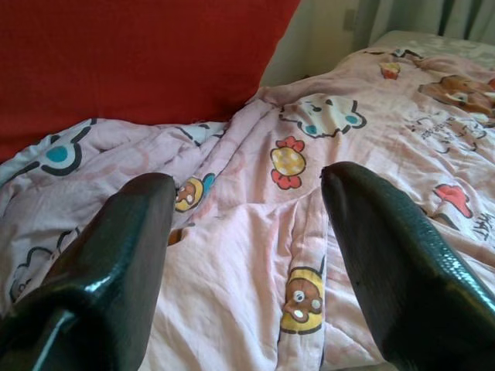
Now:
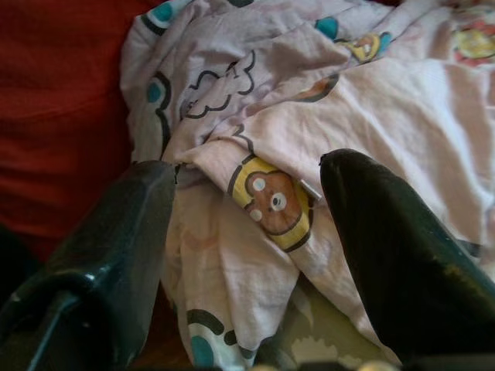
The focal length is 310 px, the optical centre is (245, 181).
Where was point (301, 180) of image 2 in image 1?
out of view
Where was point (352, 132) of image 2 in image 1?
[155, 332]
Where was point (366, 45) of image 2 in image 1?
[189, 195]
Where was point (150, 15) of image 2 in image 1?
out of view
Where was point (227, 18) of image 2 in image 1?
[49, 195]
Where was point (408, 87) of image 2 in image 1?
[207, 266]
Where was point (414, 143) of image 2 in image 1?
[210, 328]
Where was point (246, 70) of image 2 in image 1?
hidden
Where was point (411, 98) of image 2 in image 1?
[208, 279]
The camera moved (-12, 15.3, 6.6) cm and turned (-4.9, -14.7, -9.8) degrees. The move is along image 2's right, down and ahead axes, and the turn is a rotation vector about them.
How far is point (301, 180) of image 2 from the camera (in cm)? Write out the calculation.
Same point in image 1: out of view, so can't triangulate
Depth ~ 23.7 cm
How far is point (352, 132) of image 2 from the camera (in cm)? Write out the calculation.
Same point in image 1: (155, 332)
Lens distortion: small
Corrected for the turn = (155, 332) rotated by (4.9, 14.7, 9.8) degrees = (218, 285)
Disparity in y = 285 - 132 = 153 px
Pixels from centre = 285 - 181 = 104 px
Depth = (focal length * move down - pixels from centre * move ahead) / disparity = (310 * 15.3 - 104 * 6.6) / 153 = (4743 - 686.4) / 153 = 4056.6 / 153 = 26.5 cm
